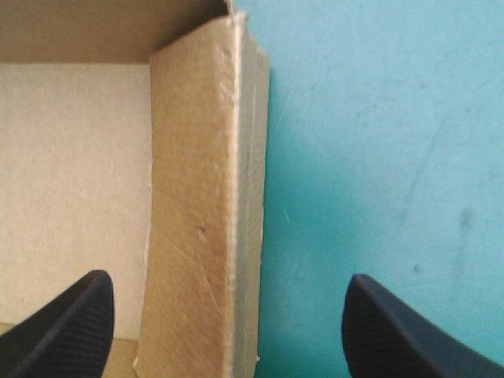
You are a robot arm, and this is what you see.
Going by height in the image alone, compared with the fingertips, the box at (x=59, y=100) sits higher.
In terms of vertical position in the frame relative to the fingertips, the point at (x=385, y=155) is further up.
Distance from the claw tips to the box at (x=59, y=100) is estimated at 20.6 cm.
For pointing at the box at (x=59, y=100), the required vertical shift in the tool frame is up.
